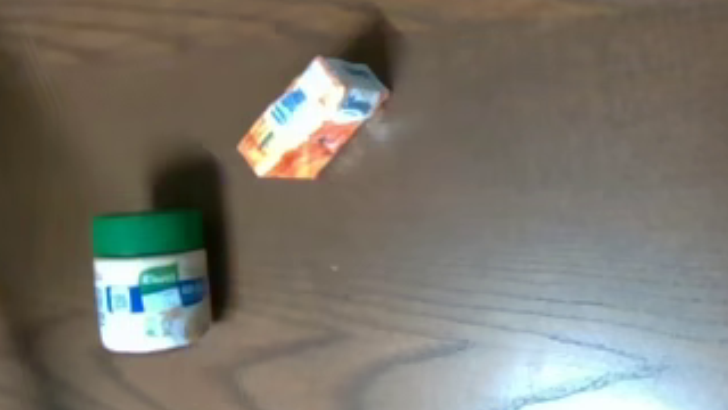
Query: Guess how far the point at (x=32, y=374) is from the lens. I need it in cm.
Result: Looks like 60.6 centimeters.
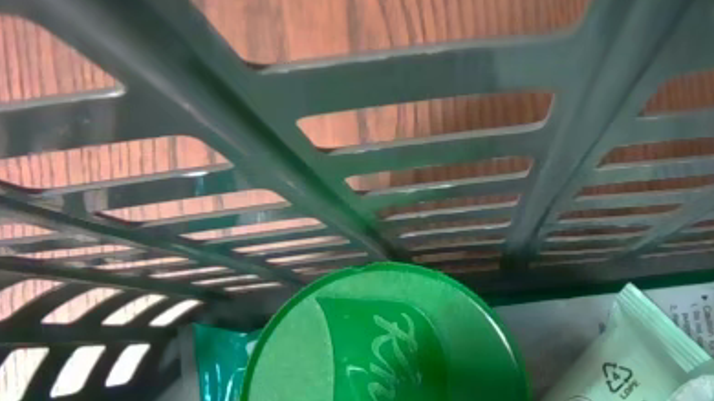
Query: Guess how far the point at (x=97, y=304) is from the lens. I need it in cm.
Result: Looks like 17.4 centimeters.
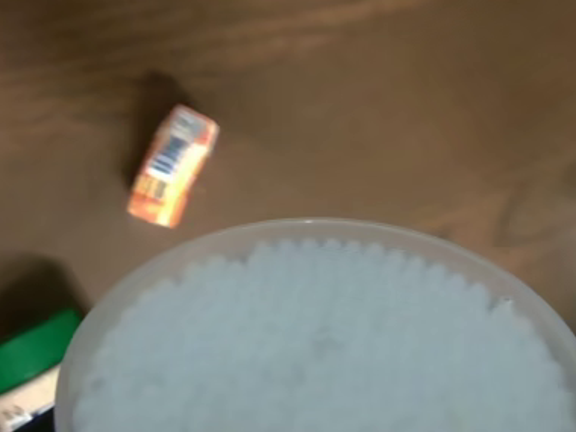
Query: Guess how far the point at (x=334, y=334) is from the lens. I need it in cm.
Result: Looks like 8.3 centimeters.
